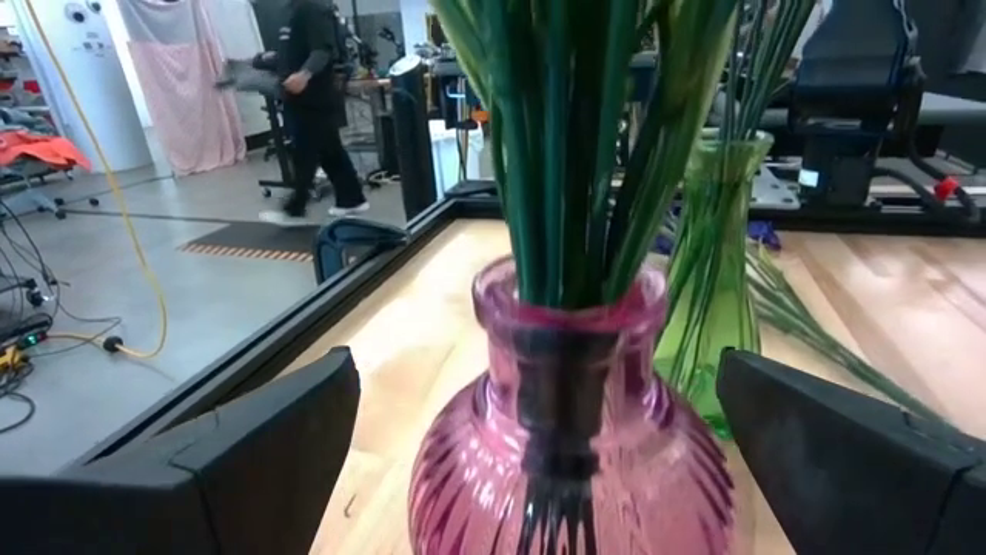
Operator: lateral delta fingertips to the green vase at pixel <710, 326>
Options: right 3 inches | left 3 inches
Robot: right 3 inches
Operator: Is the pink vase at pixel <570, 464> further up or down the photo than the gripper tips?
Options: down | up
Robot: down
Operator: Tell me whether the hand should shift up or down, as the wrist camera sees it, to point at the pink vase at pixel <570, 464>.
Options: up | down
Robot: down
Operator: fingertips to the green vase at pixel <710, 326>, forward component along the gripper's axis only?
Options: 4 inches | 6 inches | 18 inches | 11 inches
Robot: 4 inches
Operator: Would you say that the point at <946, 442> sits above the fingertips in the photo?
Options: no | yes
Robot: no
